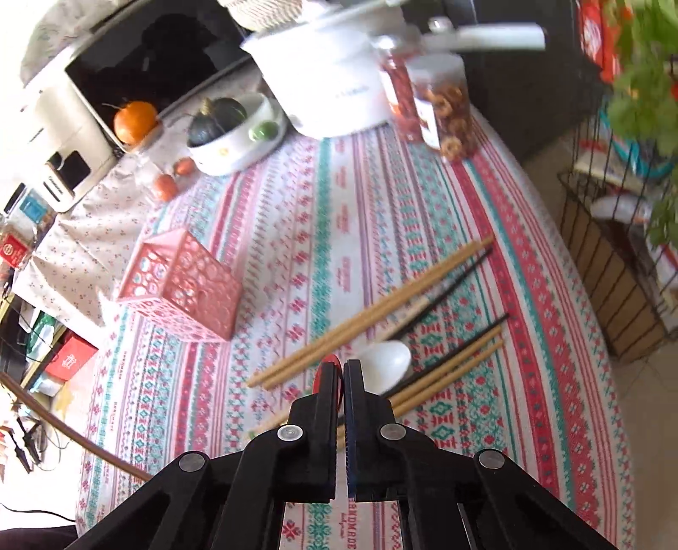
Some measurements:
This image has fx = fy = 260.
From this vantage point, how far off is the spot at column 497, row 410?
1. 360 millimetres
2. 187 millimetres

2. 187 millimetres

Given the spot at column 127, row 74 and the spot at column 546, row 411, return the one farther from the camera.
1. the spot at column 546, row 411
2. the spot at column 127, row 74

2. the spot at column 127, row 74

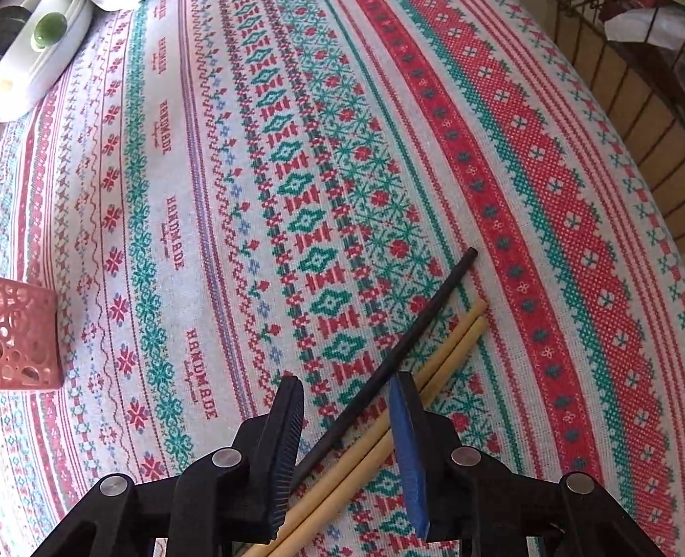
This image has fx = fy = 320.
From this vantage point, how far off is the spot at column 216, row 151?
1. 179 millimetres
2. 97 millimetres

1. 179 millimetres

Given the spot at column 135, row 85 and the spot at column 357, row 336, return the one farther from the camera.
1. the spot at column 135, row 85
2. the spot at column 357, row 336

1. the spot at column 135, row 85

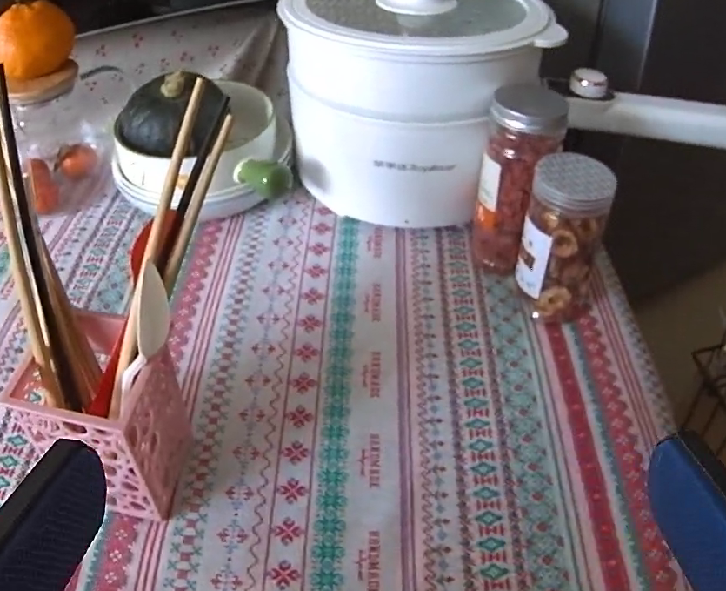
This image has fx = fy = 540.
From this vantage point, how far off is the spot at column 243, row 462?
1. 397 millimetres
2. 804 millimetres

1. 397 millimetres

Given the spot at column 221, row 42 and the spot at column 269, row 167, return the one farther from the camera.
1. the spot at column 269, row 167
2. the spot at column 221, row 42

2. the spot at column 221, row 42

